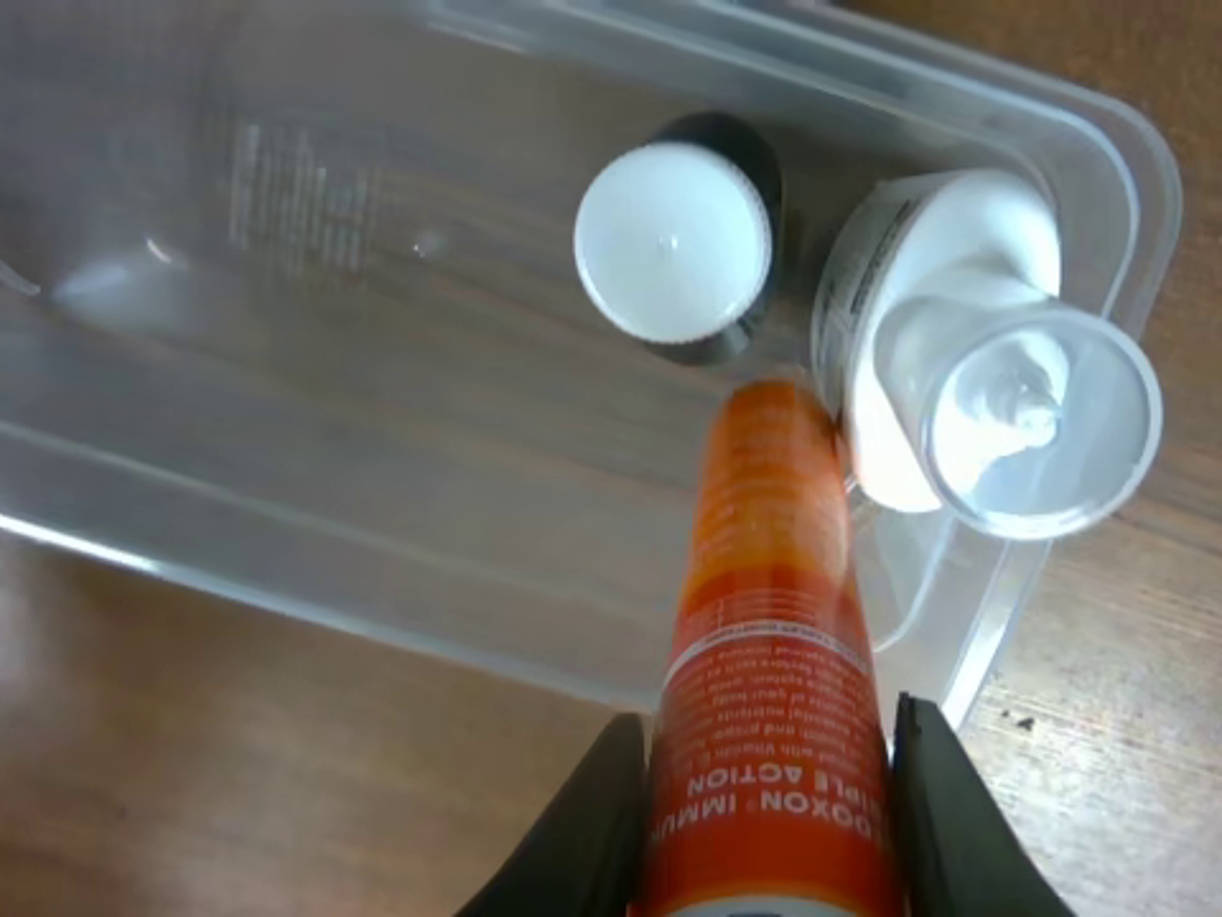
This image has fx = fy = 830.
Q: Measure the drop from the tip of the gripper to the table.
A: The drop is 16.5cm.
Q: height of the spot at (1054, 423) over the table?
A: It's 13.8cm up.
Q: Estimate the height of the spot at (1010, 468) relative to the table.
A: Its height is 13.9cm.
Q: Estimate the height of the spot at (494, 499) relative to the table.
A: It's 0.0cm up.
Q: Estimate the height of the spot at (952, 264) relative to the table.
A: It's 10.5cm up.
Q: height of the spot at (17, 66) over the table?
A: It's 0.0cm up.
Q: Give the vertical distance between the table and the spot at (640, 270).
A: Its height is 11.6cm.
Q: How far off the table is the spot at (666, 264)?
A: It's 11.6cm up.
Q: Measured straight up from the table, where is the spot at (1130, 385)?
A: Its height is 13.9cm.
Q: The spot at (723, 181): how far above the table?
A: Its height is 11.5cm.
